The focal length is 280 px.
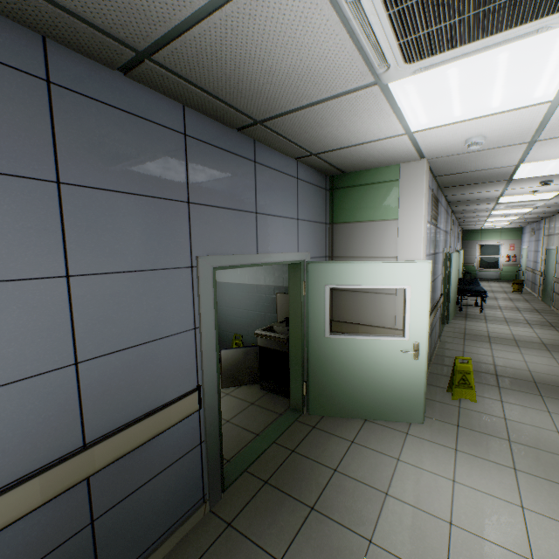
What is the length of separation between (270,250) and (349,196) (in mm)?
1708

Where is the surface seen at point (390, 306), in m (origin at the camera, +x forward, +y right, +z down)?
(3.82, 1.52, 0.36)

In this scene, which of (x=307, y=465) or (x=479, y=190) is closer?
(x=307, y=465)

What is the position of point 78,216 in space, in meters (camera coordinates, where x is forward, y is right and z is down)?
(1.53, -1.10, -0.35)

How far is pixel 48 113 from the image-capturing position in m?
1.40

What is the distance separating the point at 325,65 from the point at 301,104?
0.44 metres

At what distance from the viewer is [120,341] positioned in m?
1.75

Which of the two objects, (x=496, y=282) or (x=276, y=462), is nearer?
(x=276, y=462)

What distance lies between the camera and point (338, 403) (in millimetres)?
3652

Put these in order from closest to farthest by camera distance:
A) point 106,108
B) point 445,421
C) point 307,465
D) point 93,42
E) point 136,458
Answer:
point 93,42 < point 106,108 < point 136,458 < point 307,465 < point 445,421

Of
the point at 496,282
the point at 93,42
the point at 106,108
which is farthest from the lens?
the point at 496,282

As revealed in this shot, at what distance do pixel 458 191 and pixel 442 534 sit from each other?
17.7 ft

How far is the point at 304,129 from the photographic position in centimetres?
249

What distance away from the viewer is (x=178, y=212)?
6.72ft

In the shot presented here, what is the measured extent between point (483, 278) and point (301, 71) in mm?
20558

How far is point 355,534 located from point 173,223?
2.77 meters

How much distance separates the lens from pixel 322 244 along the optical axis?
4.07 meters

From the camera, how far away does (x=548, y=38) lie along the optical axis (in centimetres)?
144

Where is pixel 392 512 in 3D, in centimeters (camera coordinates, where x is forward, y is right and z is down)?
(237, 96, 198)

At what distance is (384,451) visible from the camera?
3.09 metres

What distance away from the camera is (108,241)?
1.66m

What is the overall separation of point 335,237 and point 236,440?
3.00m

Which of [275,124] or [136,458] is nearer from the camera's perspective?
[136,458]
